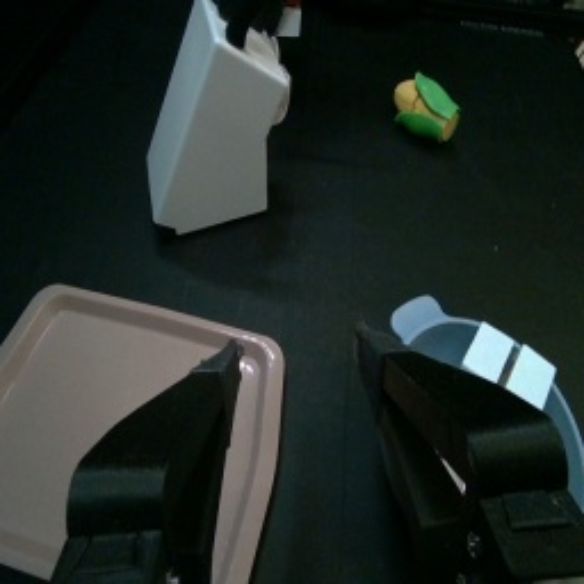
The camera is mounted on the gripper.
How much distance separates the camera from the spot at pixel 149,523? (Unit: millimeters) 69 mm.
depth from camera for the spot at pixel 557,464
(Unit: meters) 0.072 m, roughly.
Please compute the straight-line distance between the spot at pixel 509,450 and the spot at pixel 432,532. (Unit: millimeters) I get 39 mm.
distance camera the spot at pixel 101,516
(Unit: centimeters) It's 6.8 cm away.
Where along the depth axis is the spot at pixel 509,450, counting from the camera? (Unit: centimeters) 7.2 cm from the camera.
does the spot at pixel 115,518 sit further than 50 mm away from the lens Yes
